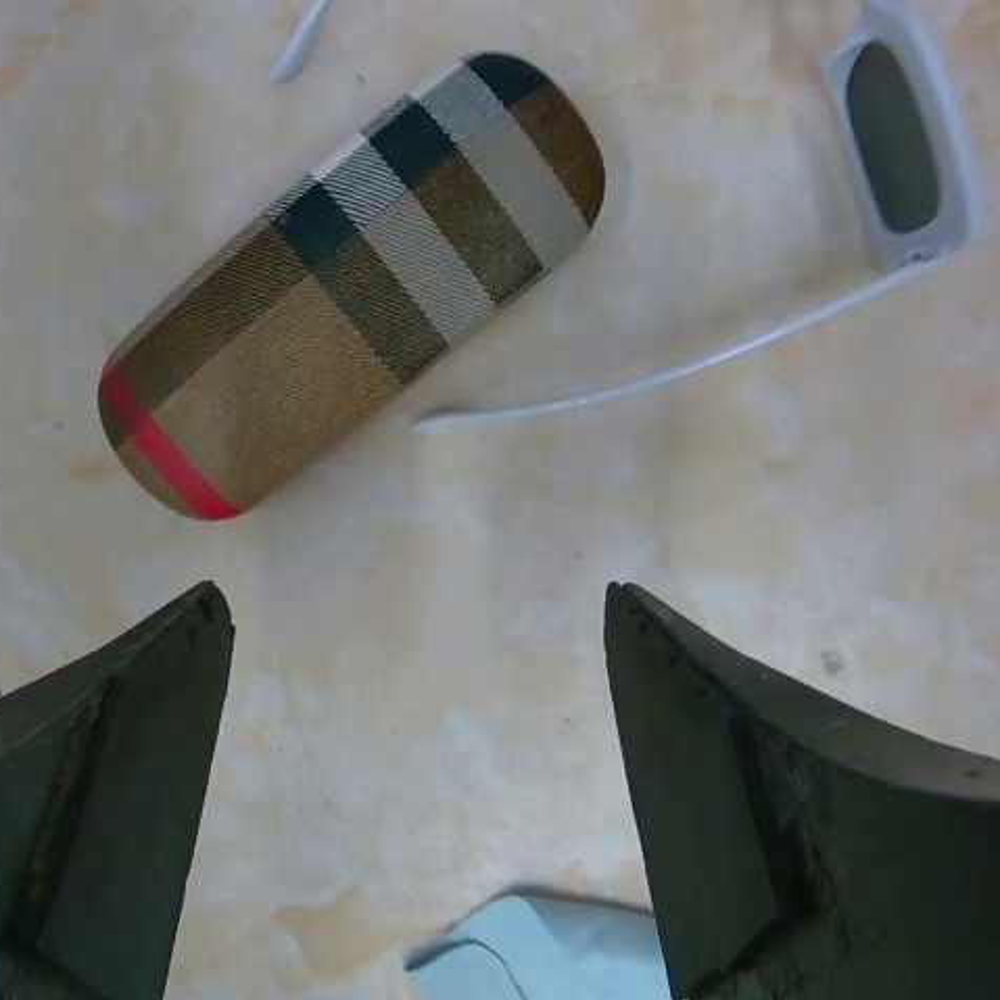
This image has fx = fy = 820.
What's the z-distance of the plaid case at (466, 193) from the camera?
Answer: Roughly 20.9 centimeters.
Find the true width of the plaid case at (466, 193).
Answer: Roughly 5.8 centimeters.
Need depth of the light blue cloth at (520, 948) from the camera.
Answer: Roughly 25.3 centimeters.
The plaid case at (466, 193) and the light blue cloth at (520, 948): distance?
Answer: Roughly 22.4 centimeters.
